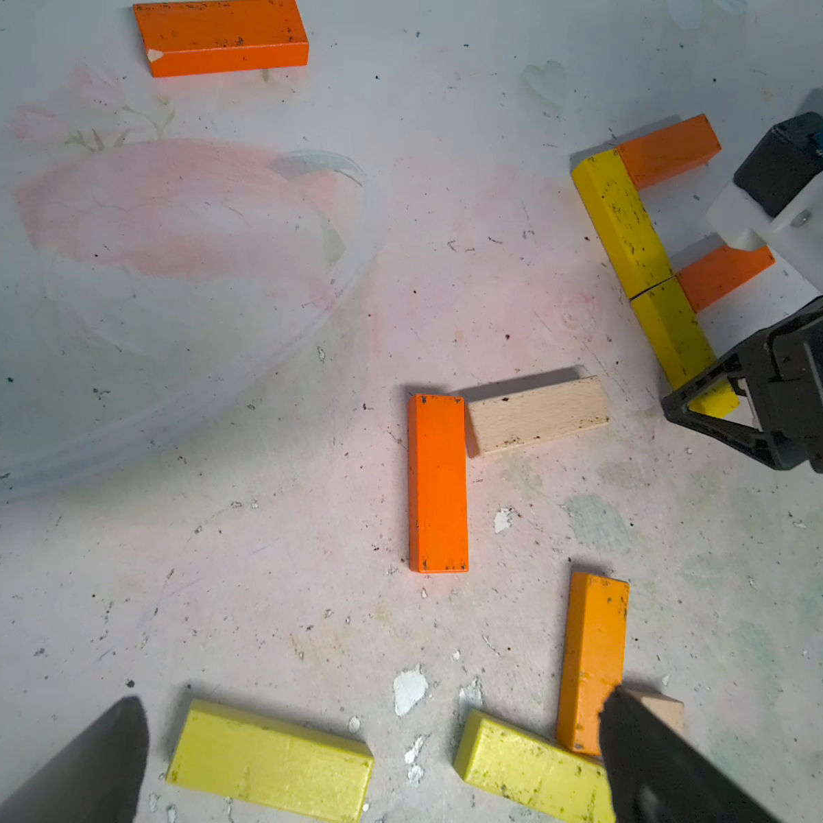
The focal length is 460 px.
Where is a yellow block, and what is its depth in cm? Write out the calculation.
Position in the image: (275, 764)
Endpoints: (179, 740), (367, 787)
Size in pixels = √((367 − 179)² + (787 − 740)²) = 194 px
Real size ≈ 8.7 cm
Depth = focal length × real size / size in pixels = 460 × 8.7 / 194 = 20.6 cm
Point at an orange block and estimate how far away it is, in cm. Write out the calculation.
Position in the image: (220, 36)
Endpoints: (144, 40), (305, 32)
Size in pixels = √((305 − 144)² + (40 − 32)²) = 161 px
Real size ≈ 8.6 cm
Depth = focal length × real size / size in pixels = 460 × 8.6 / 161 = 24.6 cm
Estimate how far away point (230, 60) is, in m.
0.258
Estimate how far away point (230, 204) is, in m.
0.254
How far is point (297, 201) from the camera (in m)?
0.263
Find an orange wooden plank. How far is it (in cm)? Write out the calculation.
Position in the image: (600, 595)
Endpoints: (563, 662), (623, 667)
Size in pixels = √((623 − 563)² + (667 − 662)²) = 60 px
Real size ≈ 3.2 cm
Depth = focal length × real size / size in pixels = 460 × 3.2 / 60 = 24.5 cm
